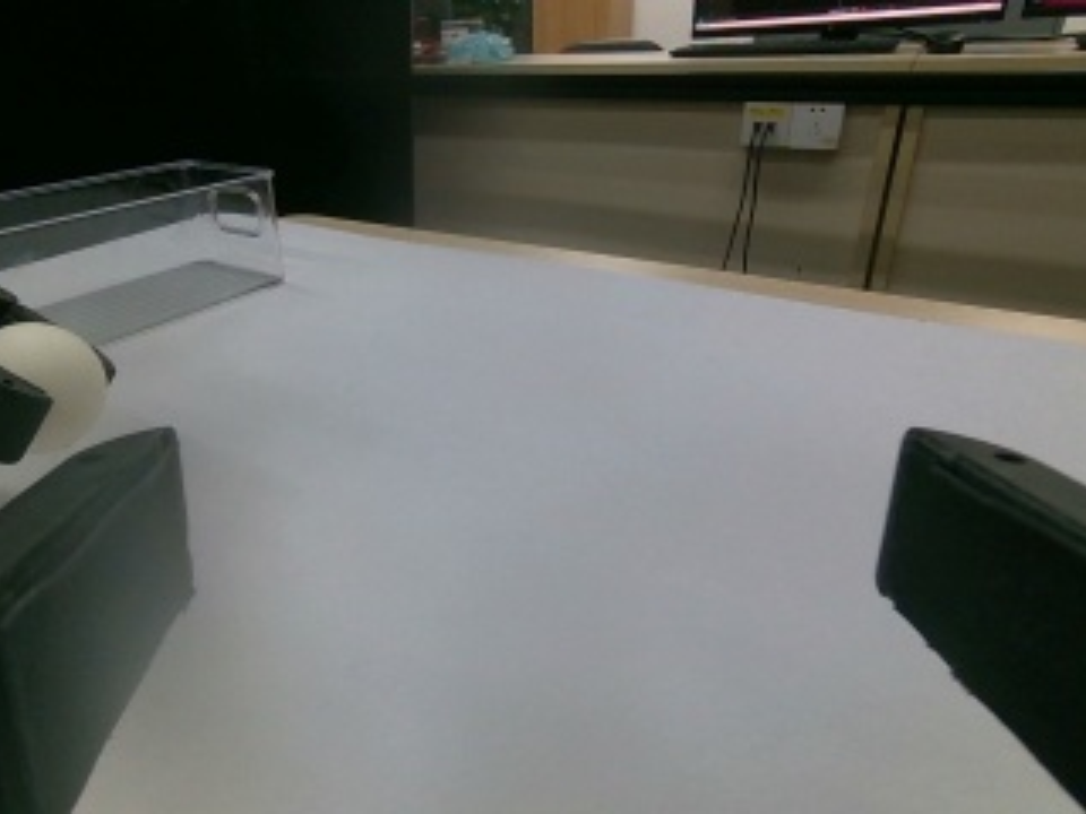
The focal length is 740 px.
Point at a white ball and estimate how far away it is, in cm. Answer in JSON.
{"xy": [32, 347], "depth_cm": 21.2}
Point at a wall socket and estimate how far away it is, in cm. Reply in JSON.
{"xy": [806, 123], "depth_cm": 136.2}
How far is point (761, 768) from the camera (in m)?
0.164
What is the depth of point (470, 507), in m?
0.259
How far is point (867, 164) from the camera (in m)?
1.353
